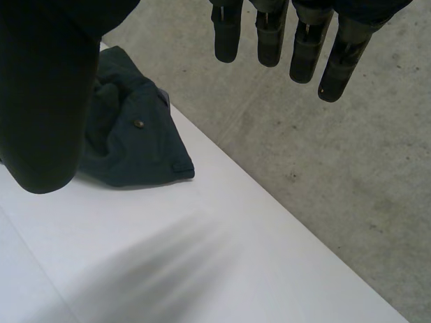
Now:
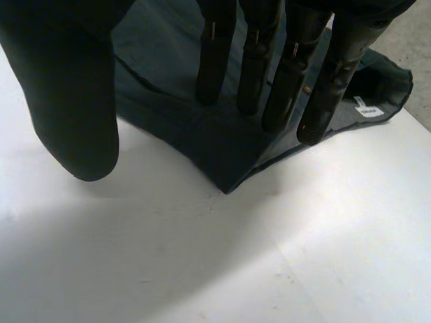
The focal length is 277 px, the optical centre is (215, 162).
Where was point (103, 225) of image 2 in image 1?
out of view
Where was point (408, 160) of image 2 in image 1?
[268, 250]
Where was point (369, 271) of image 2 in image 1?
out of view
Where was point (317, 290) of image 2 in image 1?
out of view
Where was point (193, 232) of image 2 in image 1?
out of view
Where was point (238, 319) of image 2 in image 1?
out of view
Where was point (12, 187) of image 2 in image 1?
out of view
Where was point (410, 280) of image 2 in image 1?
out of view
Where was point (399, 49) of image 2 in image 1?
[256, 146]
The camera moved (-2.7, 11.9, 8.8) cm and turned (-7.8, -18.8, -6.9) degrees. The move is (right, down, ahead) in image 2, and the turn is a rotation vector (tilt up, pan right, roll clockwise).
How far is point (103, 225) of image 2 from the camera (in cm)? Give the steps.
Match in image 1: out of view, so can't triangulate
Depth by eye ≈ 17.7 cm
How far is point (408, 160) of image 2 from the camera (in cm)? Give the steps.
Match in image 1: (268, 250)
Lens distortion: small
Corrected for the turn = (268, 250) rotated by (7.8, 18.8, 6.9) degrees = (358, 230)
Disparity in y = 230 - 160 = 70 px
Pixels from centre = 230 - 162 = 68 px
Depth = (focal length · move down - pixels from centre · move ahead) / disparity = (277 · 11.9 - 68 · 8.8) / 70 = (3296.3 - 598.4) / 70 = 2697.9 / 70 = 38.5 cm
